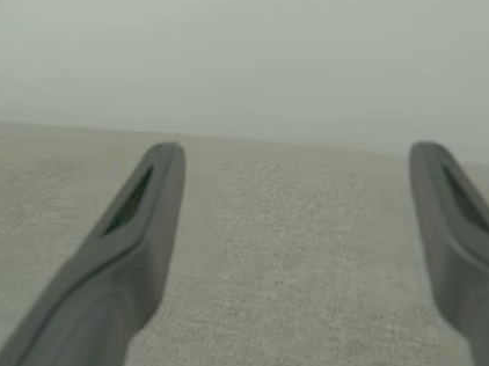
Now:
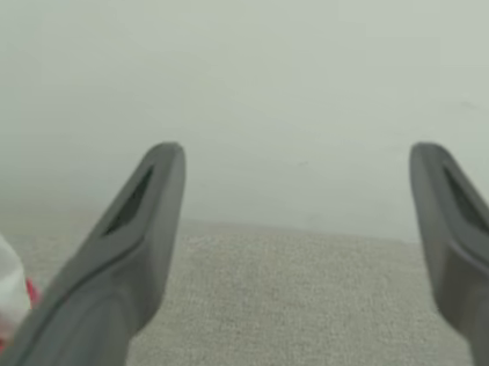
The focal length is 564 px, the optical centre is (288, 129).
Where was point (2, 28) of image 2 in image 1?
out of view
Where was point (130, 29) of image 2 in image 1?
out of view
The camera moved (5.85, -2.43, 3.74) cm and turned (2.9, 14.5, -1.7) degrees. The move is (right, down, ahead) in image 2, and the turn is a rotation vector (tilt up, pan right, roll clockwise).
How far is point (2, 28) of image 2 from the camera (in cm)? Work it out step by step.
In image 1: out of view, so can't triangulate
Depth by eye: about 59.3 cm
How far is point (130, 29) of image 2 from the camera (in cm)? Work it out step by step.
In image 1: out of view, so can't triangulate
Depth by eye: about 58.4 cm
